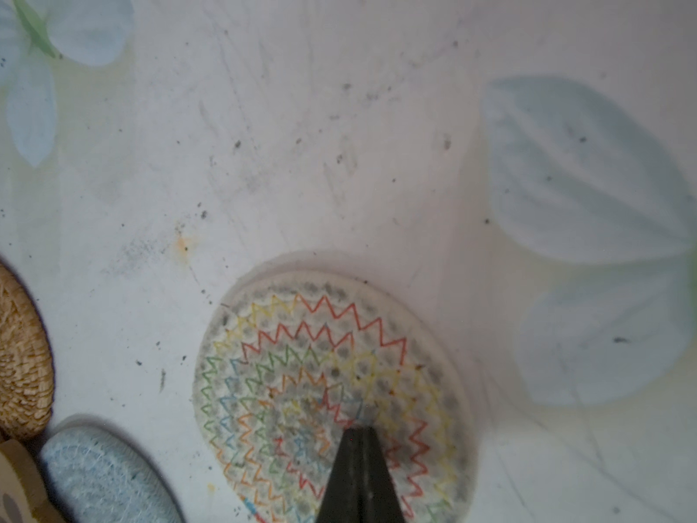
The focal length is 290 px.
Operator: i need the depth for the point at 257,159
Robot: 102 mm.
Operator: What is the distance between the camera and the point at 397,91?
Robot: 84 mm.
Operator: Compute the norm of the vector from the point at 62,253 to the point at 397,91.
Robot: 166 mm.
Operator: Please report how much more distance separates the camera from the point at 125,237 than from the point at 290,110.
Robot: 32 mm.
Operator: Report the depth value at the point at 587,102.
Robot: 70 mm.
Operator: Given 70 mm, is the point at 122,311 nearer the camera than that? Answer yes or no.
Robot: No.
